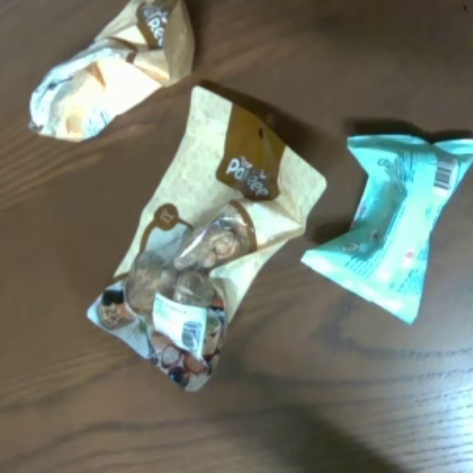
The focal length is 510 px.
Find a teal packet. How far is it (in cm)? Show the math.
Position in the image: (375, 259)
Opposite edges: (357, 293), (416, 138)
Span in pixels = sqrt((416 - 357)^2 + (293 - 138)^2) = 166 px
True span ≈ 11.1 cm
Distance from the camera = focal length * true span / span in pixels = 510 * 11.1 / 166 = 34.1 cm
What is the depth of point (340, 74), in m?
0.38
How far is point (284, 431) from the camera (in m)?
0.40
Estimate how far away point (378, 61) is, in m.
0.37
